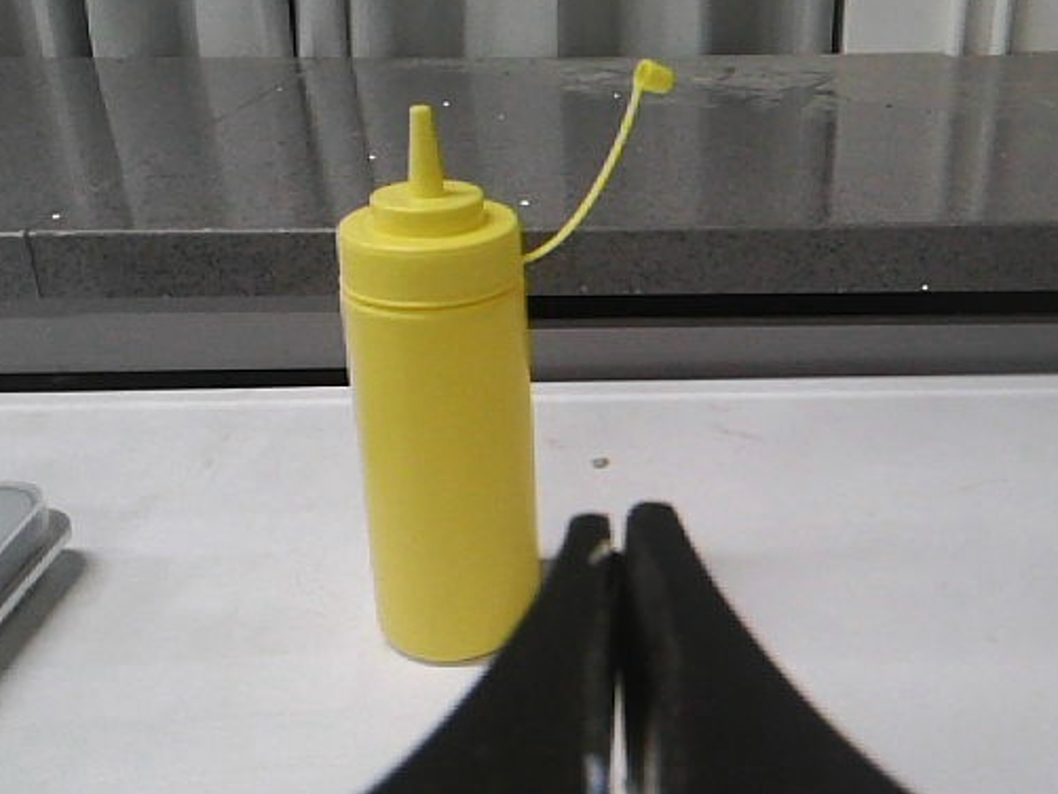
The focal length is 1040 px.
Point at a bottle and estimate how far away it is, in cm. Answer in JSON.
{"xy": [431, 262], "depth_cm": 32.9}
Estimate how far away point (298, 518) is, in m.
0.479
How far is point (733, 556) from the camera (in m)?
0.447
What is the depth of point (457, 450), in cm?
35.7
